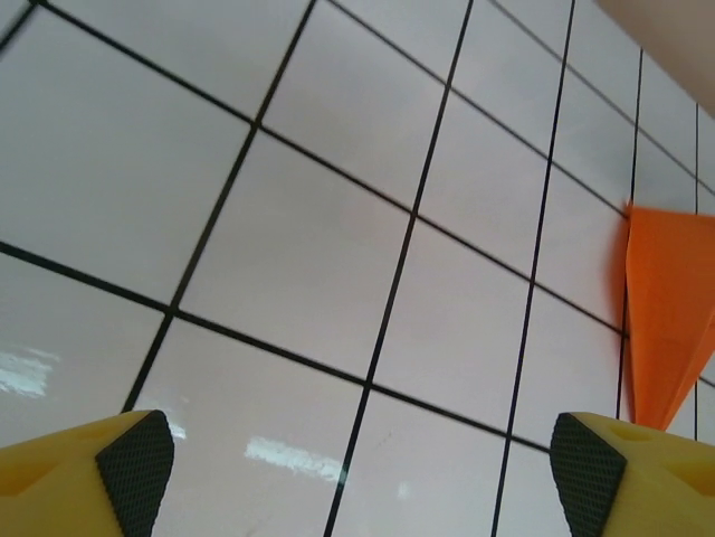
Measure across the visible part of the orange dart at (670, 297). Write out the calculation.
Real size ≈ 15.7 cm
Edge pixels: (670, 213), (670, 421)
Apparent size = 421 - 213 = 208 px
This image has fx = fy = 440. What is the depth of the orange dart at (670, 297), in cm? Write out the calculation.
Distance from the camera = focal length * real size / apparent size = 440 * 15.7 / 208 = 33.2 cm
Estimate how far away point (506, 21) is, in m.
0.335
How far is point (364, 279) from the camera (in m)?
0.233
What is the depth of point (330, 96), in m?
0.245
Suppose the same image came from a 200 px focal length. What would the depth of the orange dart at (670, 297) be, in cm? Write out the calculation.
Distance from the camera = focal length * real size / apparent size = 200 * 15.7 / 208 = 15.1 cm
